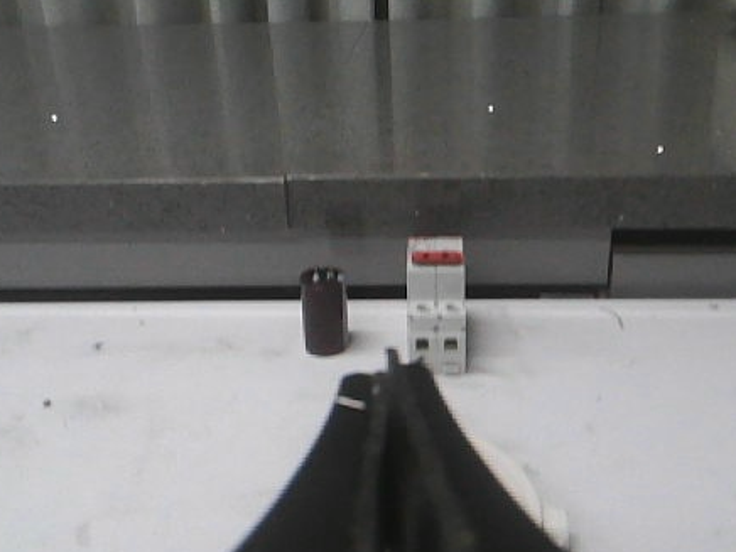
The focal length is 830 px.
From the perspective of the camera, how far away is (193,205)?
0.58 meters

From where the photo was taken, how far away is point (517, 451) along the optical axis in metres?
0.46

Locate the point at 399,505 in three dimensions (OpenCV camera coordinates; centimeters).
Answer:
(0.3, 2.4, 8.9)

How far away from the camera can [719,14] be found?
1056 mm

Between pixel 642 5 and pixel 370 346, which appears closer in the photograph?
pixel 370 346

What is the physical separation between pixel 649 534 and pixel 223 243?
13.65 inches

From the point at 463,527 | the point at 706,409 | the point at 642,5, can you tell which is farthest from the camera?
the point at 642,5

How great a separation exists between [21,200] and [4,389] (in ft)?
0.45

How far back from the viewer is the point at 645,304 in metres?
0.59

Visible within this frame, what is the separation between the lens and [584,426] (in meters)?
0.47

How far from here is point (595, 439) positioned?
0.46m

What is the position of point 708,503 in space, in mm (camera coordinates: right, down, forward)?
(165, 110, 416)

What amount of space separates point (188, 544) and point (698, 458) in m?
0.26

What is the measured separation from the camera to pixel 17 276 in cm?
63.3

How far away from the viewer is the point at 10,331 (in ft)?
1.95

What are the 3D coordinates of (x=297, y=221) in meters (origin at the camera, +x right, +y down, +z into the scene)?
(-0.049, -0.038, 0.584)

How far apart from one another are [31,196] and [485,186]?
31.7cm

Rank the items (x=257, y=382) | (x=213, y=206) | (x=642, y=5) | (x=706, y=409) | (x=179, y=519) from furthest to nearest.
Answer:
(x=642, y=5), (x=213, y=206), (x=257, y=382), (x=706, y=409), (x=179, y=519)

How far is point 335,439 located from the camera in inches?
3.71

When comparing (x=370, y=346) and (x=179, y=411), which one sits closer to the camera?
(x=179, y=411)

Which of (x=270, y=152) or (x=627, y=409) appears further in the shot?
(x=270, y=152)

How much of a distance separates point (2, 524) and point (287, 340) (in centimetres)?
20.4

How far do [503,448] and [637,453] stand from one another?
70 mm
